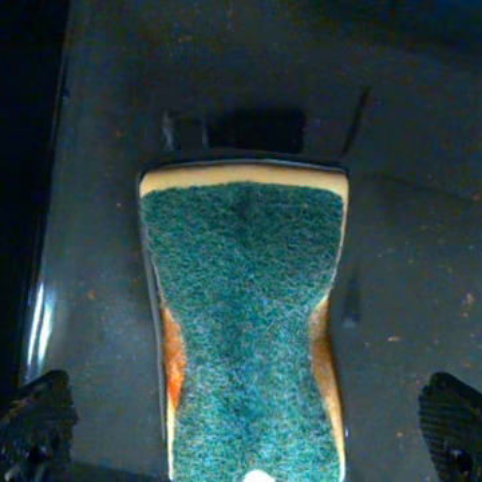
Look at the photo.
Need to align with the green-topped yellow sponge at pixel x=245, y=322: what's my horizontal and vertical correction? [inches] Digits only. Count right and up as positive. [+0.0, +0.2]
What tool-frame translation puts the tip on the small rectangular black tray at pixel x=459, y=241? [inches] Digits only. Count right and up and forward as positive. [+2.7, +0.4, +2.2]
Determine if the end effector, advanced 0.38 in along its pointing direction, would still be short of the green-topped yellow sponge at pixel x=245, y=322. Yes.
